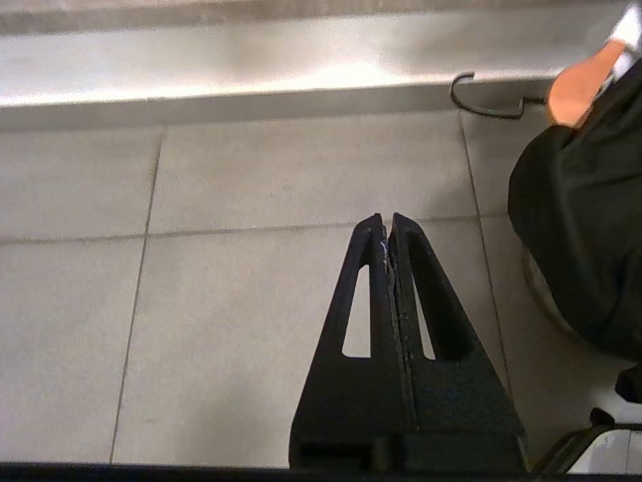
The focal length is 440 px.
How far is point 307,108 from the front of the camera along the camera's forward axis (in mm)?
826

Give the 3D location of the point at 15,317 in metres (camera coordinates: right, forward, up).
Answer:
(-0.500, 0.752, -0.126)

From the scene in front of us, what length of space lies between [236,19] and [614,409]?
797mm

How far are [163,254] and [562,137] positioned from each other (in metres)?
0.63

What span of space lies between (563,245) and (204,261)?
564 millimetres

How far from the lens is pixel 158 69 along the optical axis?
0.76 m

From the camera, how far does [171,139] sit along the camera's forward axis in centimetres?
85.5

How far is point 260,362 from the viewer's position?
2.255 ft

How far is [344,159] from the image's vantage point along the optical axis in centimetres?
81.2

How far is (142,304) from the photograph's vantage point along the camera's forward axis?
739 mm

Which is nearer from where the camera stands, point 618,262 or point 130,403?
point 618,262

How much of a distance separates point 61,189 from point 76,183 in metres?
0.03

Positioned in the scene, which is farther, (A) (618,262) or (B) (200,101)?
(B) (200,101)

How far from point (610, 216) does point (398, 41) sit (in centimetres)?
47.2

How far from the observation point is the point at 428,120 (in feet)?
2.72

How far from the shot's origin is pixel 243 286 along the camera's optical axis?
2.416ft

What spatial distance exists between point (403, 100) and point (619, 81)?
1.437 ft

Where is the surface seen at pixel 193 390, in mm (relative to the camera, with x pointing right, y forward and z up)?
(-192, 682, -228)

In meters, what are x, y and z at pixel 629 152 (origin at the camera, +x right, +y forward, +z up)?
(0.278, 0.376, 0.079)

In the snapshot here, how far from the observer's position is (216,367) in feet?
2.27
